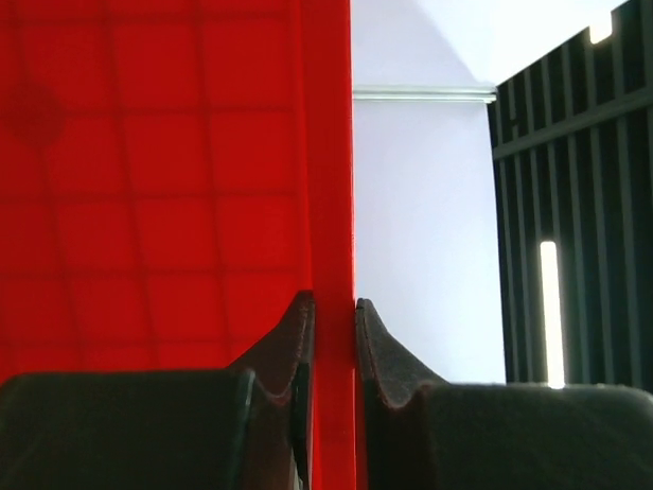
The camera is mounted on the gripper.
> Find the distance between the spot at pixel (543, 69) and the camera. Report lengths in m.
~2.77 m
> Need depth of the spot at pixel (610, 198) from the camera. Report lengths in m.
~2.43 m
> The spot at pixel (189, 57) — depth in m?
~0.17 m
> What's the distance to the spot at pixel (275, 15) from the camera position in m?
~0.16 m
> Which has the lower depth value, the spot at pixel (329, 175) or the spot at pixel (563, 159)?
The spot at pixel (329, 175)
